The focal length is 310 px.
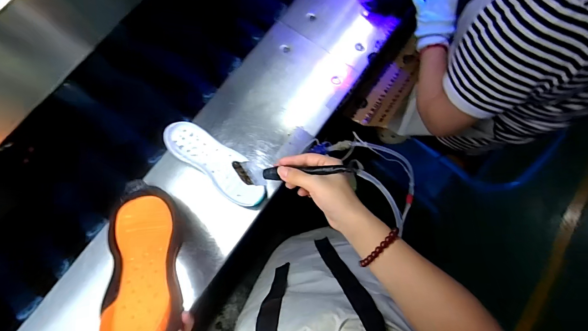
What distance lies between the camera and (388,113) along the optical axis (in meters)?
0.770

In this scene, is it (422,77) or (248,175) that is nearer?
(248,175)

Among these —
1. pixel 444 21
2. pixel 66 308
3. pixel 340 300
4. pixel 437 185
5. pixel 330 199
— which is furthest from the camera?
pixel 437 185

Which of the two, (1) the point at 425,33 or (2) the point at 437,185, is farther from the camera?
(2) the point at 437,185

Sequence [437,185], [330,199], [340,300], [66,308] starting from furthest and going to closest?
[437,185] > [66,308] > [340,300] > [330,199]

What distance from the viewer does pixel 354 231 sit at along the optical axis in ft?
1.161

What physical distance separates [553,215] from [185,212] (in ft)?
4.682

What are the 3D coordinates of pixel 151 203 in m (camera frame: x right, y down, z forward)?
(-0.252, 0.067, 0.564)

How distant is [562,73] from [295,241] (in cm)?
59.9

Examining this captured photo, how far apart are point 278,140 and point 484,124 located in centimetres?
42.5

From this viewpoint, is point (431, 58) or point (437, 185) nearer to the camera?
point (431, 58)

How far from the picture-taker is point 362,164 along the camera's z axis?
71.7 centimetres

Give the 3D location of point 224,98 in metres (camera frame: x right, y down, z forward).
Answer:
(-0.151, -0.148, 0.696)

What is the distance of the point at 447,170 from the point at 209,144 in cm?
79.9

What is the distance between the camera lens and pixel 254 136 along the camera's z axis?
686 millimetres

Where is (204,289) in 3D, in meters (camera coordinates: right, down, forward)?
(-0.172, 0.240, 0.607)

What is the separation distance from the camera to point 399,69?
2.715ft

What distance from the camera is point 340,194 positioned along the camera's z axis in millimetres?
358

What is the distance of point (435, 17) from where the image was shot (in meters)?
0.660

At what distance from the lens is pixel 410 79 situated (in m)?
0.782

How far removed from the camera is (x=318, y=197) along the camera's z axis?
368 mm

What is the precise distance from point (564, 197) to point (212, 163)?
1.365 meters

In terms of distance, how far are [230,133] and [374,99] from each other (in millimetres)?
392
